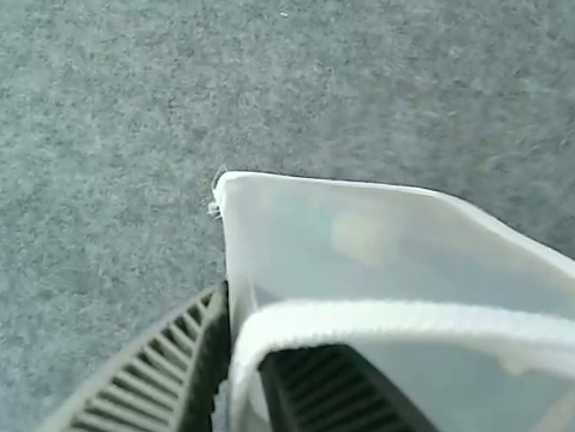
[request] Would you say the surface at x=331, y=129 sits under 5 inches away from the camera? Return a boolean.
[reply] false
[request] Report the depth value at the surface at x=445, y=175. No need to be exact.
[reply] 11 inches
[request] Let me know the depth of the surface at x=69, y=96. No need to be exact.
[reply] 12 inches
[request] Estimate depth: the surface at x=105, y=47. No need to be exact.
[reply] 12 inches
